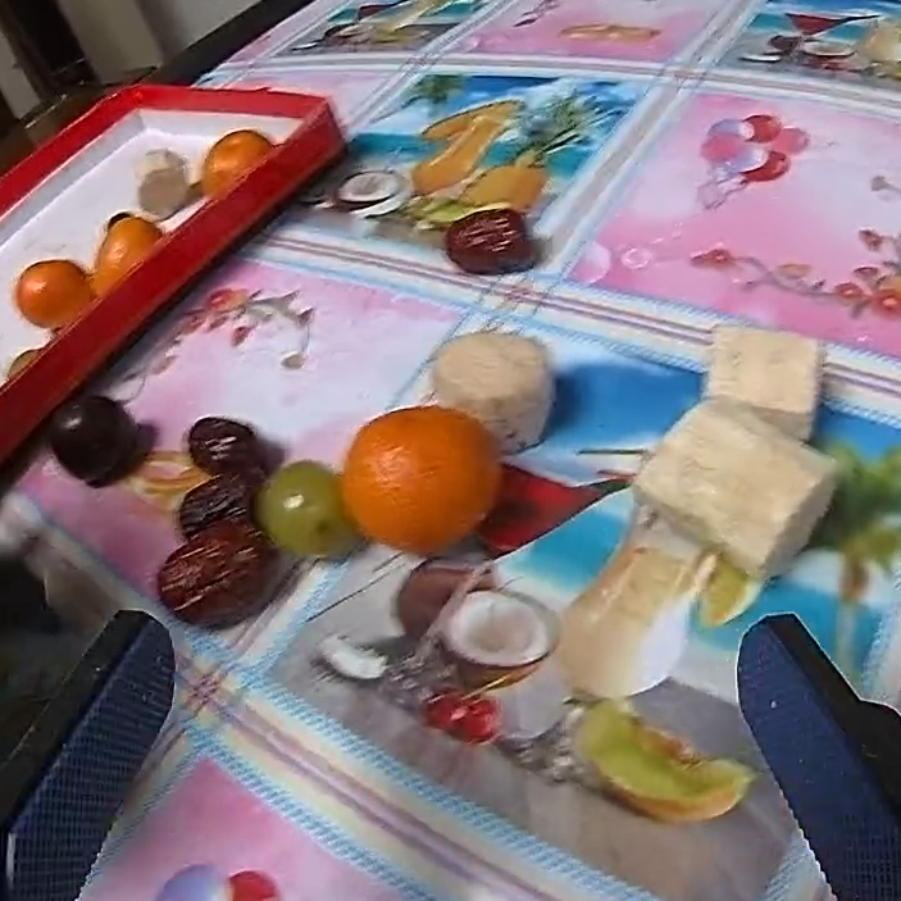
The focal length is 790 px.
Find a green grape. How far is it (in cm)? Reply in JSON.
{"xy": [299, 504], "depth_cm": 18.7}
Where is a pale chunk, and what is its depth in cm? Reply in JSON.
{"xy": [726, 474], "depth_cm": 15.3}
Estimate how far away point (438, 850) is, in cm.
14.1
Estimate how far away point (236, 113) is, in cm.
37.0
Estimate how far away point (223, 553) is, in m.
0.186
